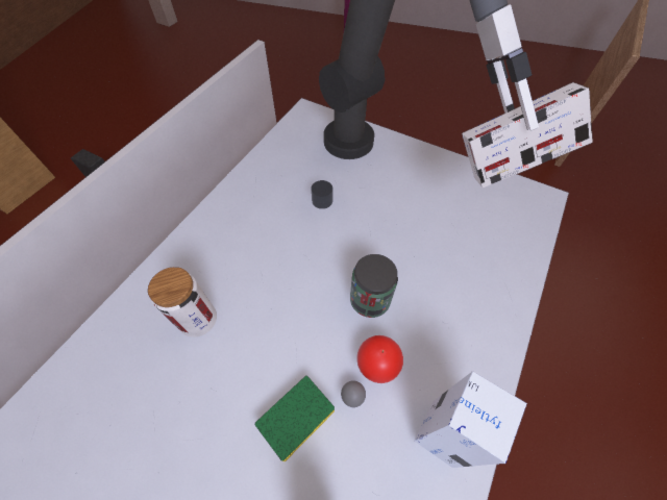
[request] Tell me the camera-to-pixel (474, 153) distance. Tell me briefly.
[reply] The estimated depth of pixel (474, 153) from the camera is 0.576 m.
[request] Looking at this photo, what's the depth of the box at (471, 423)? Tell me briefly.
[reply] The box at (471, 423) appears at a camera distance of 0.421 m.
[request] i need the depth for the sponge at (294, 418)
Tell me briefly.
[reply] Seen from the camera, the sponge at (294, 418) lies at a depth of 0.586 m.
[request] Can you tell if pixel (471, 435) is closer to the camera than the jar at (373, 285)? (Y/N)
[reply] Y
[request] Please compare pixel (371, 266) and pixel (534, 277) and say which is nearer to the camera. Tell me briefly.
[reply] Pixel (371, 266) and pixel (534, 277) differ in depth, and the closer of them is pixel (371, 266).
